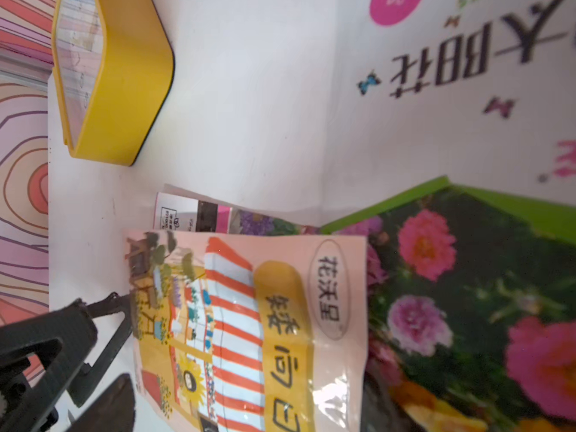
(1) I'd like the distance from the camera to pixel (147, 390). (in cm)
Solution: 19.4 cm.
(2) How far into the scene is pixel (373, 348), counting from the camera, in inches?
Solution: 3.9 in.
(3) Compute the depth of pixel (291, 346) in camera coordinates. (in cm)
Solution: 11.4 cm.
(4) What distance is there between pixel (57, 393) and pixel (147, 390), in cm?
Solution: 9.3 cm.
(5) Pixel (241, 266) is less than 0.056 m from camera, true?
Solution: No.
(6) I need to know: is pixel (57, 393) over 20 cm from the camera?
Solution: No.
